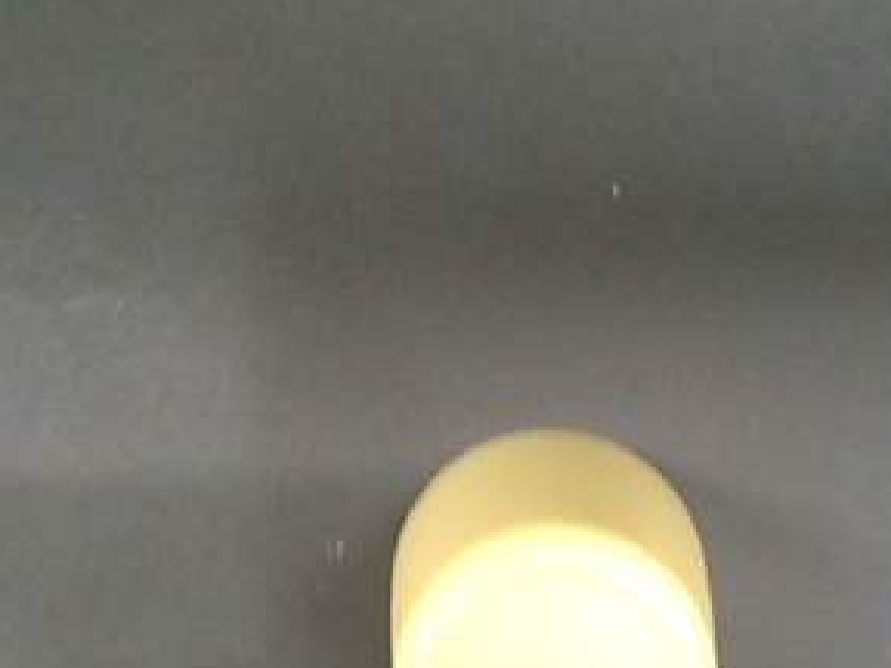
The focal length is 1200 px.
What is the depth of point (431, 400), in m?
0.289
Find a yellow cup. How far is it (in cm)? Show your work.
Pixel: (552, 638)
Edge pixels: (391, 637), (716, 637)
Span in pixels = 716 - 391 = 325 px
Physical span ≈ 5.8 cm
Distance = focal length * physical span / span in pixels = 1200 * 5.8 / 325 = 21.4 cm
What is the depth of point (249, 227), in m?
0.286
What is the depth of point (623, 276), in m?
0.286
